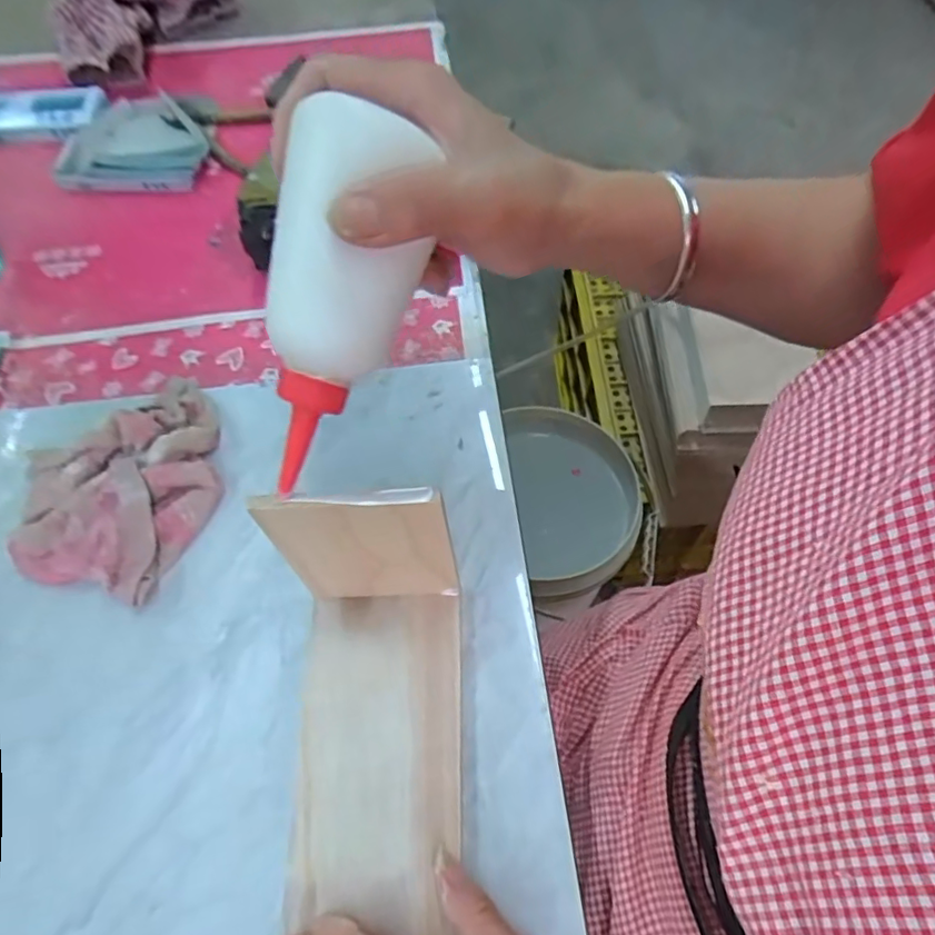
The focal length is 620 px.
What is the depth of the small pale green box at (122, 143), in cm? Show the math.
Edge pixels: (61, 151), (210, 151)
Physical size ≈ 14.3 cm
Size in pixels = 210 − 61 = 149 px
Distance = focal length × physical size / size in pixels = 620 × 14.3 / 149 = 59.5 cm
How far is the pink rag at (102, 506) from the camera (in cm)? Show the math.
Edge pixels: (140, 405), (140, 606)
Physical size ≈ 13.3 cm
Size in pixels = 606 − 405 = 201 px
Distance = focal length × physical size / size in pixels = 620 × 13.3 / 201 = 41.0 cm
